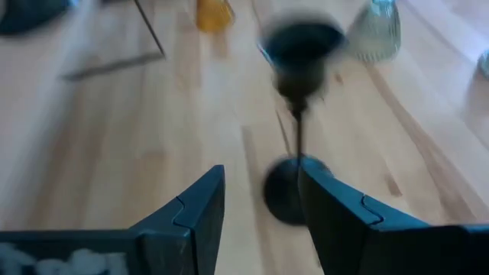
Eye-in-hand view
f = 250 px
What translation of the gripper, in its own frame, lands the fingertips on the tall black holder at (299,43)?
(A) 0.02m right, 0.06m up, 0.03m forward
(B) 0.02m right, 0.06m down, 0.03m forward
(A)

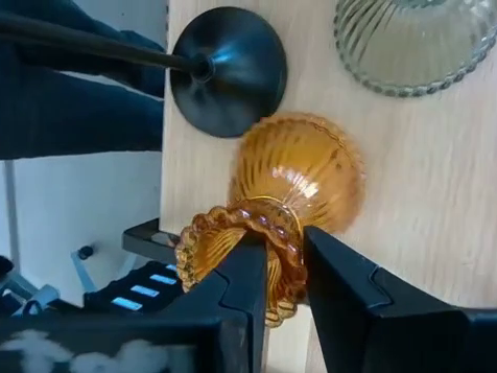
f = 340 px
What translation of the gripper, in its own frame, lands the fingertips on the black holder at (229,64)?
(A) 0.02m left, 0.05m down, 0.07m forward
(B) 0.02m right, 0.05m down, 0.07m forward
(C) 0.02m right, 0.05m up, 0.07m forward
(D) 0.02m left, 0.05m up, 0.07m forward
(D)

